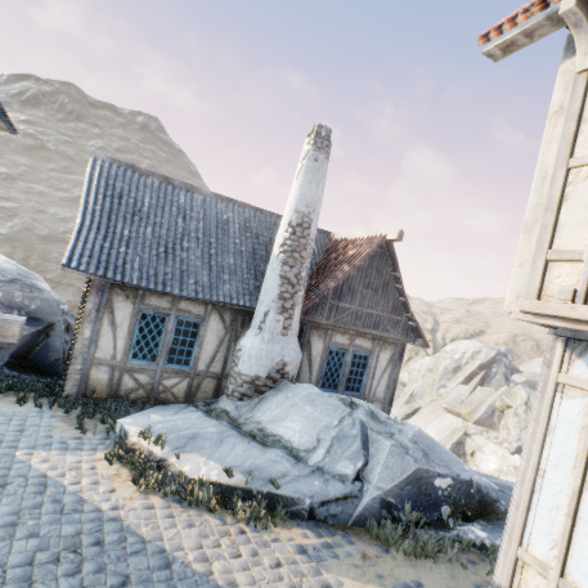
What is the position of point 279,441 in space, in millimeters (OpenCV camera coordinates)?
(-287, 3089, 8636)

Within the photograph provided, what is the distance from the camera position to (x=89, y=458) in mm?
7383

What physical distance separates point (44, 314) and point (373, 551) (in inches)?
376

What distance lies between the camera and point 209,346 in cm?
1093

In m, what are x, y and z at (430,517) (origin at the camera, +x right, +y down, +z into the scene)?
(2.52, 4.13, 7.57)

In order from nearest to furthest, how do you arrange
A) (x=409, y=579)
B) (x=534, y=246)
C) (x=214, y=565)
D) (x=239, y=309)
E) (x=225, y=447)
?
(x=534, y=246), (x=214, y=565), (x=409, y=579), (x=225, y=447), (x=239, y=309)

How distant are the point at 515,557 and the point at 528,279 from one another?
280 centimetres

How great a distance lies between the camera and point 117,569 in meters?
4.96

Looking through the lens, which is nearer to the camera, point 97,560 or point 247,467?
point 97,560

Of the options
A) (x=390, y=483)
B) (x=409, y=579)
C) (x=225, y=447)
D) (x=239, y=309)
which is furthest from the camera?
(x=239, y=309)

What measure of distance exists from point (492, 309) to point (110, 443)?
78695mm

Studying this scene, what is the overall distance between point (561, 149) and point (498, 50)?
5.21ft

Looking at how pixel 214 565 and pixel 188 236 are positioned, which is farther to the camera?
pixel 188 236

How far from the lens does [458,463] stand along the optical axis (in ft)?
26.9

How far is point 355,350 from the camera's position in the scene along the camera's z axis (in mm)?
12292

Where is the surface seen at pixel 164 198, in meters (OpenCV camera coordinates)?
(-3.60, -2.65, 11.50)

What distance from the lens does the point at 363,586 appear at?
5.64 m

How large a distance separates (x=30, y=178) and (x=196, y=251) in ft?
206

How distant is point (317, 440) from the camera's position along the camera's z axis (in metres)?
8.37

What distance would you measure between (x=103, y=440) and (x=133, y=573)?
12.3 feet

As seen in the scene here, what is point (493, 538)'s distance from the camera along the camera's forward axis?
738cm

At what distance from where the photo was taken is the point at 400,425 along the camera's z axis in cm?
881
